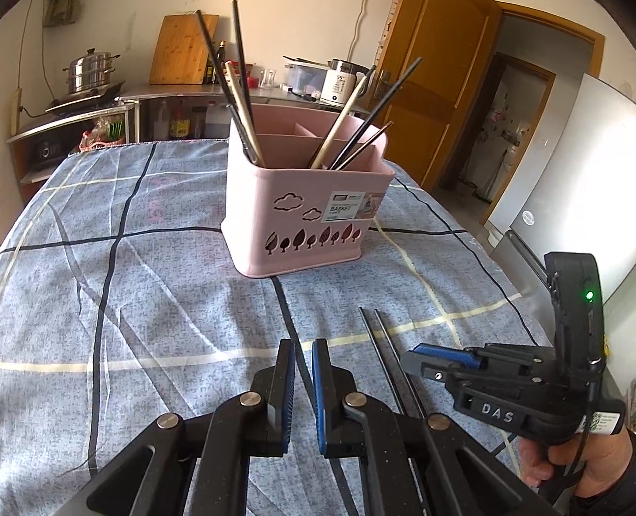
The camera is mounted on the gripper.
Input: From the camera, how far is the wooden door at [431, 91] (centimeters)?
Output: 129.9
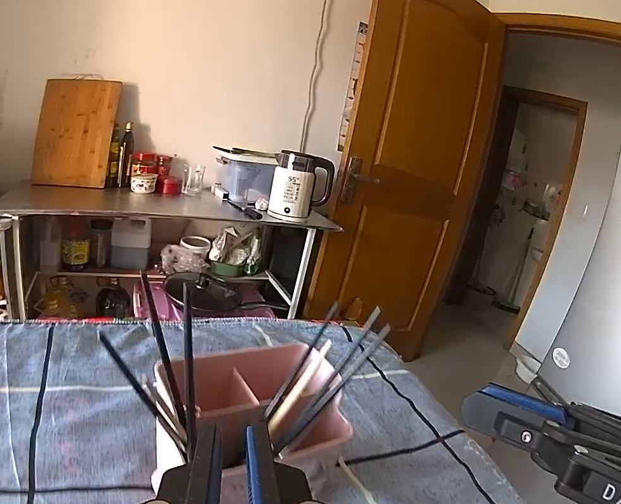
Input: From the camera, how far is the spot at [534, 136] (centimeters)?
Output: 314.6
